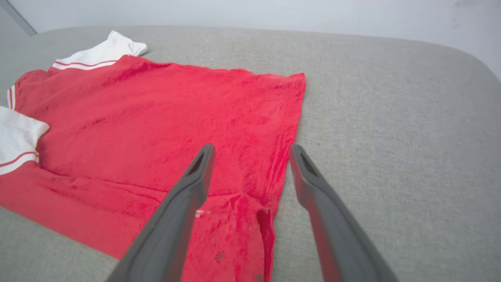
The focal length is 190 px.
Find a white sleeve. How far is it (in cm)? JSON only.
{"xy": [100, 56], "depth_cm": 35.2}
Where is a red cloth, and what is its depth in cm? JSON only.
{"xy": [133, 112], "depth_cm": 24.9}
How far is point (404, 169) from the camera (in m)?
0.185
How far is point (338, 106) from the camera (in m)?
0.232
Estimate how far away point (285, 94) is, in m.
0.242
